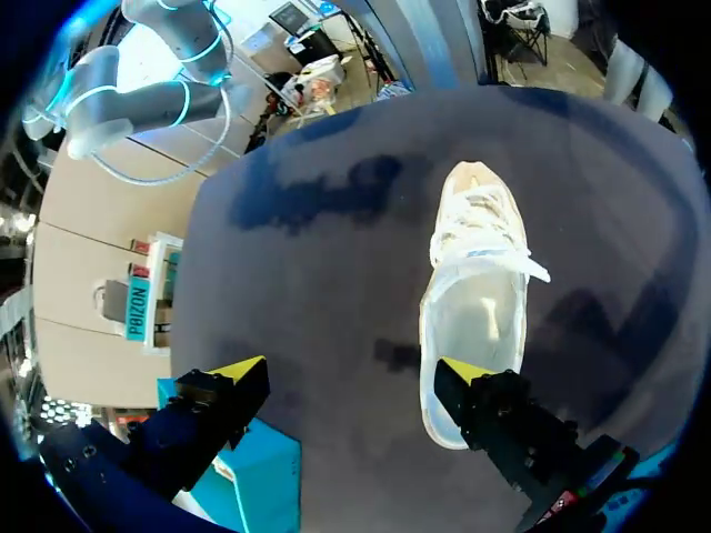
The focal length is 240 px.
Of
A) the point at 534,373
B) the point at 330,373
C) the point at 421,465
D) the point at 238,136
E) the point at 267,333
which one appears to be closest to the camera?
the point at 534,373

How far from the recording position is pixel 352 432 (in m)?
0.276

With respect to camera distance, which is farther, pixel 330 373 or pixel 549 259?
pixel 330 373

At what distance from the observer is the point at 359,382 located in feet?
0.951

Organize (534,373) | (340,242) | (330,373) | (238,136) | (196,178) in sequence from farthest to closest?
(238,136) > (196,178) > (340,242) > (330,373) > (534,373)

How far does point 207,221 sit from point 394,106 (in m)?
0.610

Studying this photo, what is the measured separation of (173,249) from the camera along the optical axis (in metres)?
1.408

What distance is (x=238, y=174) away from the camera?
573mm

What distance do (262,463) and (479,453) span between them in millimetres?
292

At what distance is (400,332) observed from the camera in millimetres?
280

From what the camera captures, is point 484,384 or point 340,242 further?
point 340,242

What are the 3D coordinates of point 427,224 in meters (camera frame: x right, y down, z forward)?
(0.095, -0.061, 0.290)

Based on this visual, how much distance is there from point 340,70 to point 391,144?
2155mm

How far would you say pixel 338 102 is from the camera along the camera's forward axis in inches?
65.05

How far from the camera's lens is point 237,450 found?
0.239 m

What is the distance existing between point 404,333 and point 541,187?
10.56 inches

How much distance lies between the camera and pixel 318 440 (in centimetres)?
29.6

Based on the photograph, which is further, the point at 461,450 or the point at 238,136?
the point at 238,136

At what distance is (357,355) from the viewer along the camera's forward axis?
0.300 meters

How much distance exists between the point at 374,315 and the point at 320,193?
0.755 ft

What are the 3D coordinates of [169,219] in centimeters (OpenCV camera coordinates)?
(-151.0, -43.2, 145.6)

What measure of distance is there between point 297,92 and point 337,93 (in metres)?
0.448

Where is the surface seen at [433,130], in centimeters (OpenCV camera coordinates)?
(12.8, -22.7, 31.2)
